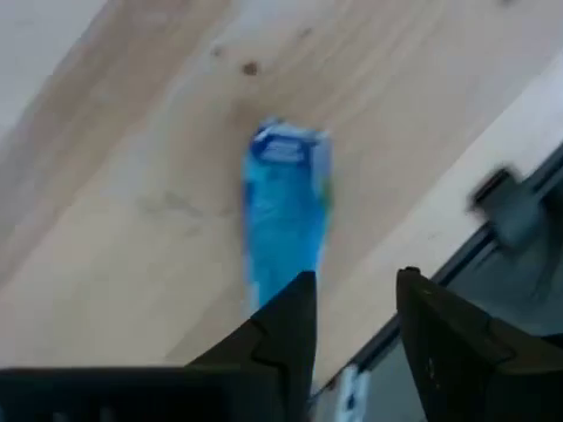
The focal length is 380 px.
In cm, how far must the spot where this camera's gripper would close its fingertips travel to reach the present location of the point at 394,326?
15.2

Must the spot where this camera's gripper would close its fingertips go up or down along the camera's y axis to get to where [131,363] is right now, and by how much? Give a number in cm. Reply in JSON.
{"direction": "down", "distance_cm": 6.8}

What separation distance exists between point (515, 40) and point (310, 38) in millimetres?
108

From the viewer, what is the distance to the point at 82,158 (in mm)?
171

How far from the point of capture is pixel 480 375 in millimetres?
57

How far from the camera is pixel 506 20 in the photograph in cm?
17.6

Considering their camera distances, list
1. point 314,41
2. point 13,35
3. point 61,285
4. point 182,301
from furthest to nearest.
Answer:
point 182,301 → point 61,285 → point 314,41 → point 13,35

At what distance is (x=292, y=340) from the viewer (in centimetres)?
6.6

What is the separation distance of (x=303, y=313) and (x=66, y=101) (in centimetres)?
13.6

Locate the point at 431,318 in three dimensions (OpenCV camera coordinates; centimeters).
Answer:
(3.1, 2.2, 7.6)

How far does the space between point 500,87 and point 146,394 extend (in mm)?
220

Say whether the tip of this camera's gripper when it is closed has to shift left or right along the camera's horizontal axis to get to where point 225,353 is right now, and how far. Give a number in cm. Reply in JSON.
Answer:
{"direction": "left", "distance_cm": 3.0}

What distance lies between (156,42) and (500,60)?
0.540 feet

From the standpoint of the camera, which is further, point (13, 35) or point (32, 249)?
point (32, 249)

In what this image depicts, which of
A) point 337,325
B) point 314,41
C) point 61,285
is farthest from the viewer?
point 337,325

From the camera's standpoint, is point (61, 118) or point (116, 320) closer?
point (61, 118)

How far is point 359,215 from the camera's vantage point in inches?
8.54

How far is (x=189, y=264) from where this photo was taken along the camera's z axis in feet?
0.685

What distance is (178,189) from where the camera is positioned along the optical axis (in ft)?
0.614

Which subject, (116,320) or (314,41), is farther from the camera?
(116,320)

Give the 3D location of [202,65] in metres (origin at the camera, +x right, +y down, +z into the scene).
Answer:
(-0.032, -0.061, 0.162)

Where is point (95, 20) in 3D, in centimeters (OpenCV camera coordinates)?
(-6.8, -7.0, 14.7)

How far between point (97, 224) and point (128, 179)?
0.028 meters

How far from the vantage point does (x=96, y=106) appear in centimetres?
16.1

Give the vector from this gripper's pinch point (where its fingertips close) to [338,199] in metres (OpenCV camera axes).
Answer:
(0.011, -0.026, 0.100)

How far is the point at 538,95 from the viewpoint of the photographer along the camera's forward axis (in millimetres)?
198

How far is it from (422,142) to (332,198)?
0.191 ft
